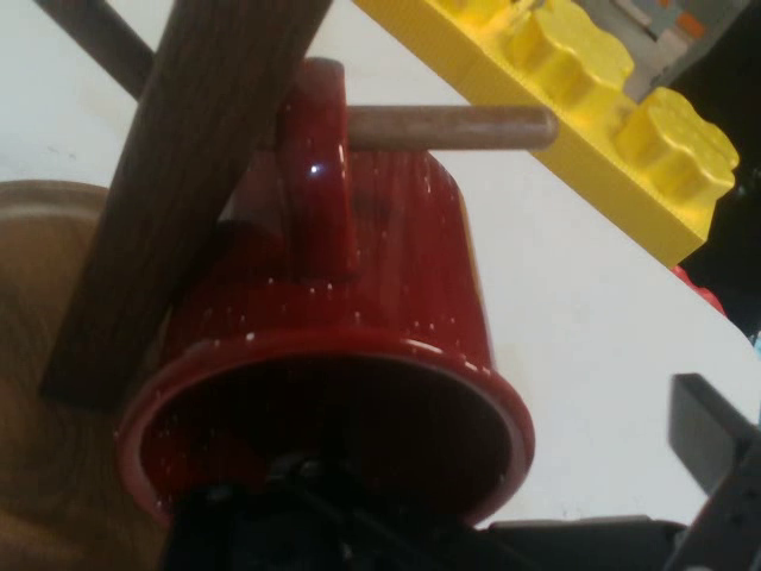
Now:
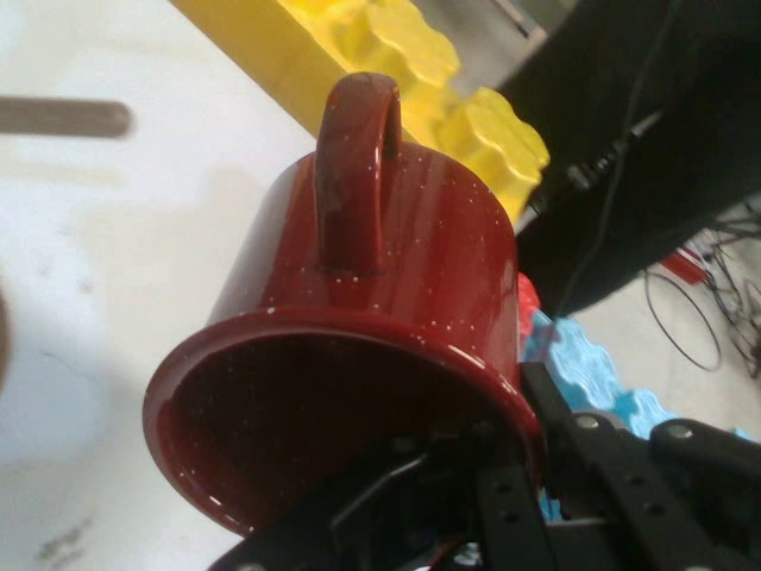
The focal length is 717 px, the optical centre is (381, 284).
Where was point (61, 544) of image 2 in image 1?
out of view
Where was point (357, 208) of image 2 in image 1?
moved
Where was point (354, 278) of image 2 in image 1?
moved
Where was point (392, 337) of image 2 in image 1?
moved
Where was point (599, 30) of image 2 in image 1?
out of view
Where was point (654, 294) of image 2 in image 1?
out of view
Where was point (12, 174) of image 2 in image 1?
hidden
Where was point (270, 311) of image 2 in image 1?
moved
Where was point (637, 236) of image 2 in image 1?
out of view
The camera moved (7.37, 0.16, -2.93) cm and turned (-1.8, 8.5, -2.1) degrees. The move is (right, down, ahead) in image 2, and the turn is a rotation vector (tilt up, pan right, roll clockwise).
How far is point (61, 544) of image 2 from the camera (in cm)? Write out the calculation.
Same point in image 1: out of view, so can't triangulate
Depth by eye ≈ 27.5 cm
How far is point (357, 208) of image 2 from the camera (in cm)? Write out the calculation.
Same point in image 1: it moved, so can't triangulate
Depth by eye ≈ 13.5 cm
